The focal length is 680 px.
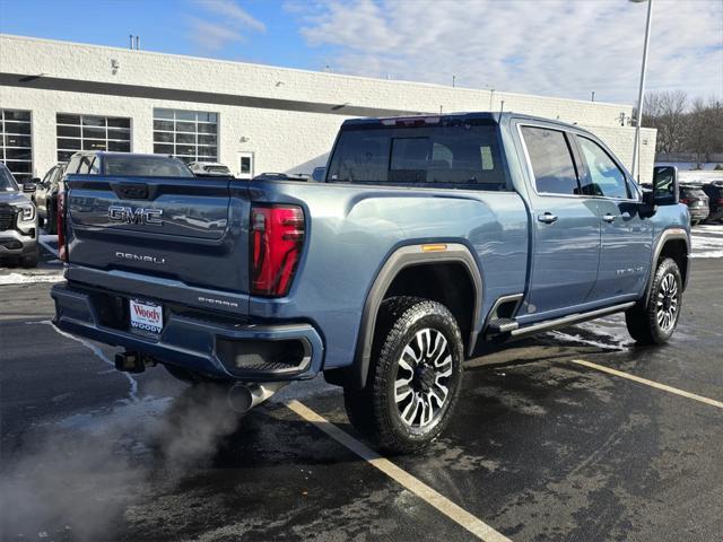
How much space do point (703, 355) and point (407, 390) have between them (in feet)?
13.2

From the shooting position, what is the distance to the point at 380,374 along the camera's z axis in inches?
146

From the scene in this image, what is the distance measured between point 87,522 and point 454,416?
2477mm

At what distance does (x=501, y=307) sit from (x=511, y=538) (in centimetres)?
184

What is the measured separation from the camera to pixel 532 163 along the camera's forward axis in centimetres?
491

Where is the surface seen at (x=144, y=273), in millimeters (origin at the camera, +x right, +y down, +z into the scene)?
(-1193, 15, 3756)

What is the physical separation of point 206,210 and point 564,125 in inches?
127

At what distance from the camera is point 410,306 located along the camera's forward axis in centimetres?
388

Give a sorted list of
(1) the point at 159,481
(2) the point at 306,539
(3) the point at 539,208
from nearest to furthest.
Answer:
(2) the point at 306,539
(1) the point at 159,481
(3) the point at 539,208

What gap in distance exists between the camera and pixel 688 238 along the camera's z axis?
699 cm

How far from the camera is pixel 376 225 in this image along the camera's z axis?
3.55 meters

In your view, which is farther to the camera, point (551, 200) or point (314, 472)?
point (551, 200)

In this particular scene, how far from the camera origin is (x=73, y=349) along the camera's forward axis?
6191mm

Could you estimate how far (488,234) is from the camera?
4.28m

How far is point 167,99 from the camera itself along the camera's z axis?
31.8 m

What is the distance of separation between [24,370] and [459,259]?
3.68 metres

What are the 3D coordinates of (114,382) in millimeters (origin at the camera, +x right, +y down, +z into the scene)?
(-1904, 858, 5281)

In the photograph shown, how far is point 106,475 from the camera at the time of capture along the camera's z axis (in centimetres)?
366

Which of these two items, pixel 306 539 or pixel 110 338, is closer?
pixel 306 539

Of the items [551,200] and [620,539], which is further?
[551,200]

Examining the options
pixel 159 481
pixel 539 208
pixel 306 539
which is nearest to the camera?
pixel 306 539

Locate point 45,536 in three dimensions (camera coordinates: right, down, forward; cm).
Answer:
(-139, 117, 302)

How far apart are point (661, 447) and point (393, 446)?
1.71m
